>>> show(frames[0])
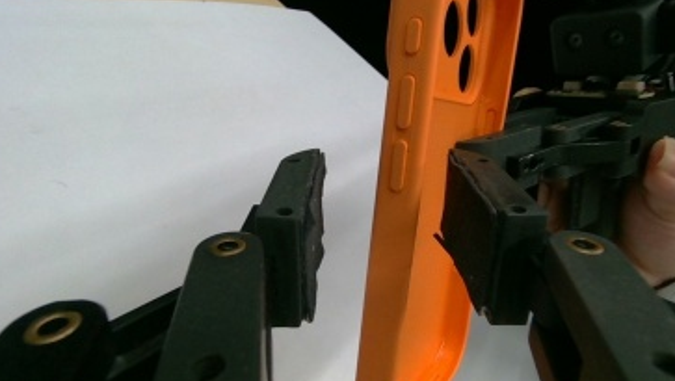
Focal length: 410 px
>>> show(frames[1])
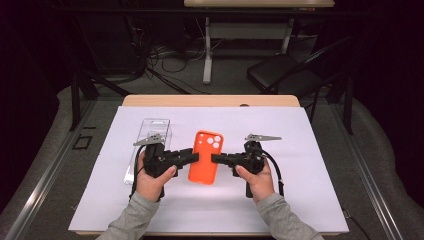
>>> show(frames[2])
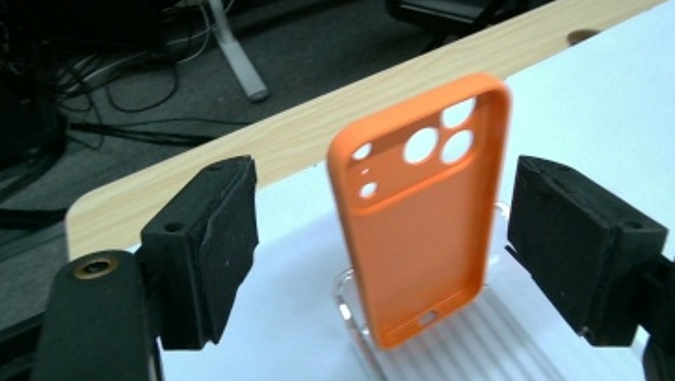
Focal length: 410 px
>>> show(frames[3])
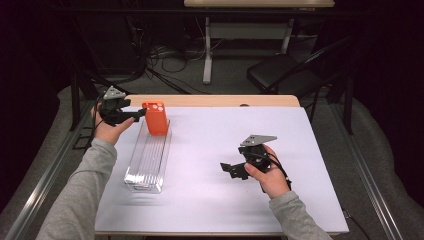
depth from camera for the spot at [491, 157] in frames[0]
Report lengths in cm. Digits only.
13.9
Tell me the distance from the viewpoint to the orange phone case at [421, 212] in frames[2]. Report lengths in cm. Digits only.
18.2
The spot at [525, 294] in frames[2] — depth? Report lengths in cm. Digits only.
24.9
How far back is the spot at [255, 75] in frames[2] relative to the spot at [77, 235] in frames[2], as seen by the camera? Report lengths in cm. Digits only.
108.5
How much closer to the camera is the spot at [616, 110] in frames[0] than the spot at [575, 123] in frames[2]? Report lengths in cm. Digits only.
15.4
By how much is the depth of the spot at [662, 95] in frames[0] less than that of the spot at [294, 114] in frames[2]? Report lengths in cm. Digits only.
22.5
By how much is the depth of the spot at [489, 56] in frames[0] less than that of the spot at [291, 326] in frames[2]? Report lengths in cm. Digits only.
8.9
